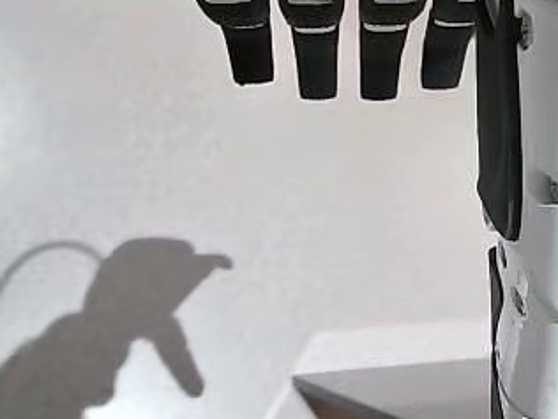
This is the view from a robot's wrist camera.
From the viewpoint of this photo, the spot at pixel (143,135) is 24.6 in away.
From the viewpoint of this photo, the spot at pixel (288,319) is 24.3 in away.
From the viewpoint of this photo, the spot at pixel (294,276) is 24.6 in away.
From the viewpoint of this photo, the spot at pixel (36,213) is 23.1 in away.
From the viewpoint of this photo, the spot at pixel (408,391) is 24.7 in away.
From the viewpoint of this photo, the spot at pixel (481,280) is 26.5 in away.
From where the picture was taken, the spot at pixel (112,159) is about 24.1 in away.
